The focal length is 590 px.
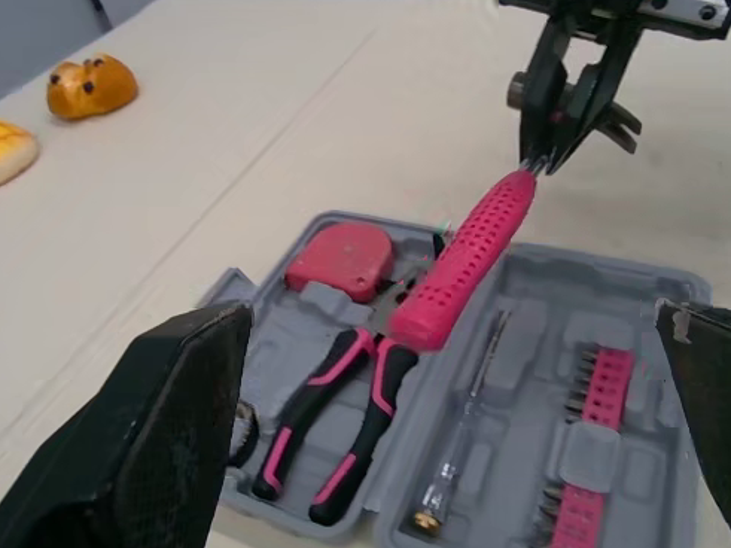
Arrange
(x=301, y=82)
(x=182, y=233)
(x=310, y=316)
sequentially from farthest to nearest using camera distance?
1. (x=301, y=82)
2. (x=182, y=233)
3. (x=310, y=316)

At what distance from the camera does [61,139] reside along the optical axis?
1.994 feet

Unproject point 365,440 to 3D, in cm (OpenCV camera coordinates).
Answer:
(0.0, 7.8, 27.6)

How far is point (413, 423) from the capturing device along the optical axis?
27.6 centimetres

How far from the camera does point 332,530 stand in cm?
25.0

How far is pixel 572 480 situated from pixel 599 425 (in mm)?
30

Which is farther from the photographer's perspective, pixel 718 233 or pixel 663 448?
pixel 718 233

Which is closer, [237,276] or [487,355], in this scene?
[487,355]

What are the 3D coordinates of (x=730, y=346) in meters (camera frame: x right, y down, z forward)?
(0.050, 0.010, 0.077)

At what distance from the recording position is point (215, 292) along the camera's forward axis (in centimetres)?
34.7

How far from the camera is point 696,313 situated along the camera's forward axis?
0.286 ft

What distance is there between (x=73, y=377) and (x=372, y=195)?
0.231 meters

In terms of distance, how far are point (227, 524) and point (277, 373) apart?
0.260 ft

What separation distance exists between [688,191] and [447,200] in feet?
0.544

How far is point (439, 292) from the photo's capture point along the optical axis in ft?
0.680

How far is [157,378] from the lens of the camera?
0.070 metres

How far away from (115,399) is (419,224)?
1.141 ft

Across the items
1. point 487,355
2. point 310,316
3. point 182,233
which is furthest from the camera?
point 182,233

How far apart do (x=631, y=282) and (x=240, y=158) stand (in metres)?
0.341

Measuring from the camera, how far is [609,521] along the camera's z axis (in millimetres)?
238

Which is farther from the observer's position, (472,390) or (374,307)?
(374,307)

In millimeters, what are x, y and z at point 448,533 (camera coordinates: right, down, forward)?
(35, 110, 247)

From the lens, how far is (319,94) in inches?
22.75
